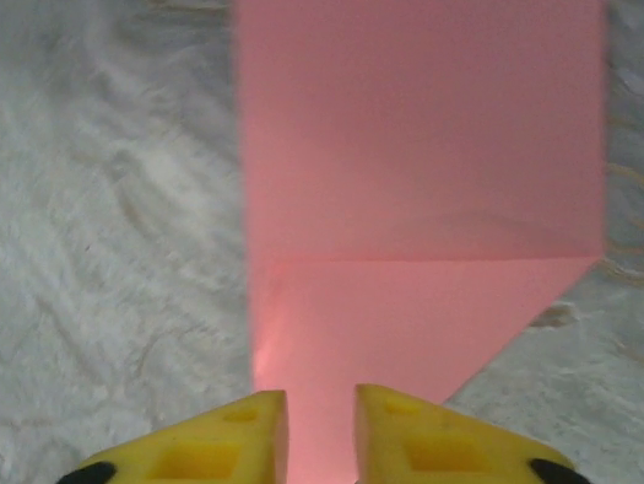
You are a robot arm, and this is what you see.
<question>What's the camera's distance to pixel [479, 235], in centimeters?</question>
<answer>About 13.5cm.</answer>
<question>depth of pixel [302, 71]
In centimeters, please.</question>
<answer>15.5cm, roughly.</answer>
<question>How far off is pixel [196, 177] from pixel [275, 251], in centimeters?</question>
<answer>Approximately 4.0cm.</answer>
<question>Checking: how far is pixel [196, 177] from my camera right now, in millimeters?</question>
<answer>Somewhere near 168mm.</answer>
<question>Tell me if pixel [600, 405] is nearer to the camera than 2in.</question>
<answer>nope</answer>
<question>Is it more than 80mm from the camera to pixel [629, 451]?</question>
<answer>yep</answer>
